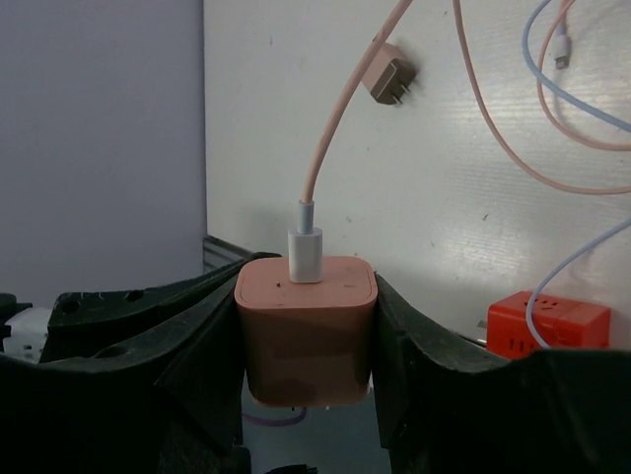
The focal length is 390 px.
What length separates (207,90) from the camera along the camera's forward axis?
27.39 inches

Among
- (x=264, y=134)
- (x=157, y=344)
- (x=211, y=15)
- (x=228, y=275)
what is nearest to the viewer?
(x=157, y=344)

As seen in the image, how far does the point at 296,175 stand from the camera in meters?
0.521

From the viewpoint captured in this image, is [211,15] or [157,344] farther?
[211,15]

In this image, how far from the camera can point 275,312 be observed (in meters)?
0.109

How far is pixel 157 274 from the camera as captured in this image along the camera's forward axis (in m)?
0.710

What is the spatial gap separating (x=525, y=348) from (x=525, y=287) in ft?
0.223

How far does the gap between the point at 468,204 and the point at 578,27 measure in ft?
0.475

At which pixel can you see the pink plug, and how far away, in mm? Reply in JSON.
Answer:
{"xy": [306, 327], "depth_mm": 112}

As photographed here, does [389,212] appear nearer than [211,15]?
Yes

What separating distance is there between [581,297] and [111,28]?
71.6 cm

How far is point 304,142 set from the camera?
0.501 m

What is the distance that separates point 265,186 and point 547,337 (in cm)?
43.1

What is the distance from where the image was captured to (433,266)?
36.8 centimetres

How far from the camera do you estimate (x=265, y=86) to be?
1.818 ft

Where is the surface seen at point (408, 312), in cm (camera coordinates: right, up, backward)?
(2.3, -2.0, -10.2)

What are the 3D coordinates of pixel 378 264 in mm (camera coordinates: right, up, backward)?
(60, -32, -423)

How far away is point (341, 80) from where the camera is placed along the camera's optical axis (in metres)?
0.438
